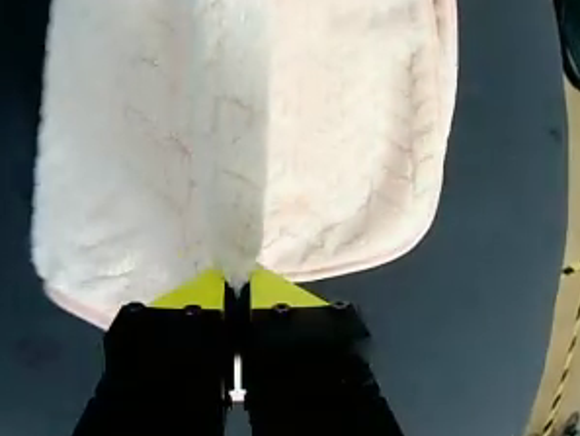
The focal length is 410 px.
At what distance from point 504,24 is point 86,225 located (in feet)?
1.048

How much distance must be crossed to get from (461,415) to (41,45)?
0.398 m

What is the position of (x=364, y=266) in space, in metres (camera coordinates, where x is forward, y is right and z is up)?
(0.241, 0.044, -0.030)

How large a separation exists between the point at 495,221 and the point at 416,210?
0.263ft

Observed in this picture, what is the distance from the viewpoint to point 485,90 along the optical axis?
264mm

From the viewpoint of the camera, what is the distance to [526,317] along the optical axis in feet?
1.008

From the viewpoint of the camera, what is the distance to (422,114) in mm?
241

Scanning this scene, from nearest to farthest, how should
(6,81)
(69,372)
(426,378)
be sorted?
(6,81), (69,372), (426,378)

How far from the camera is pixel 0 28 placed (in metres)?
0.164

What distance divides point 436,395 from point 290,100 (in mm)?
243

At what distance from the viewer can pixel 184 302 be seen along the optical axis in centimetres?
9.4

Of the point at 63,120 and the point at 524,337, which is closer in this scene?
the point at 63,120

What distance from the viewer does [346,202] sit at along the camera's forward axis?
0.231 m

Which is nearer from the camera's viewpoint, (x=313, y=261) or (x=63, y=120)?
(x=63, y=120)

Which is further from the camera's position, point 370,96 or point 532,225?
point 532,225

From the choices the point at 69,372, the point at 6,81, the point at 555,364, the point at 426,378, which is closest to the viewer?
the point at 6,81

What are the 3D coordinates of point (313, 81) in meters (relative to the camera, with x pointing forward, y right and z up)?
(0.214, 0.013, 0.073)

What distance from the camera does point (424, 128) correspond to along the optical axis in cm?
24.3

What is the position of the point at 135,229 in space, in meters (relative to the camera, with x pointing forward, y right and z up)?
(0.179, -0.069, -0.007)

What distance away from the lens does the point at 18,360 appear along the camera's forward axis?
0.191 m

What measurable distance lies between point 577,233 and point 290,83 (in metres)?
1.605

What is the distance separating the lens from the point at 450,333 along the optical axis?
27.7cm

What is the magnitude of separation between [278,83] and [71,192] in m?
0.119
